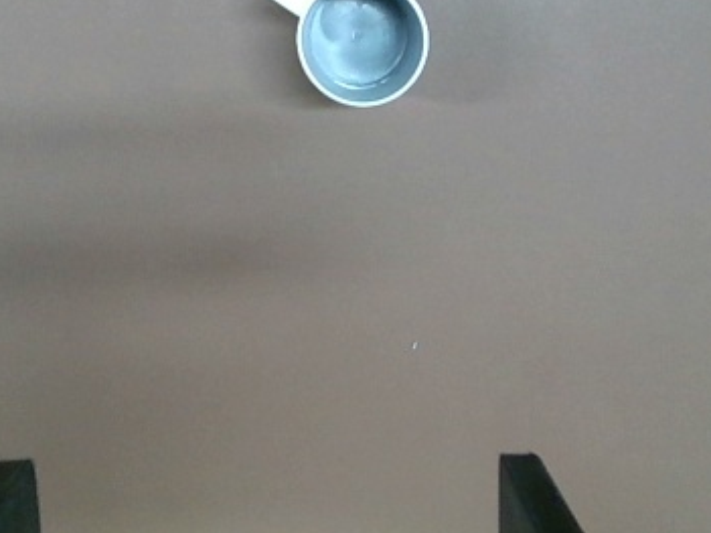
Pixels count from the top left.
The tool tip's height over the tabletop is 0.453 meters.
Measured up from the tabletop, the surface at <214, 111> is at 0.000 meters.
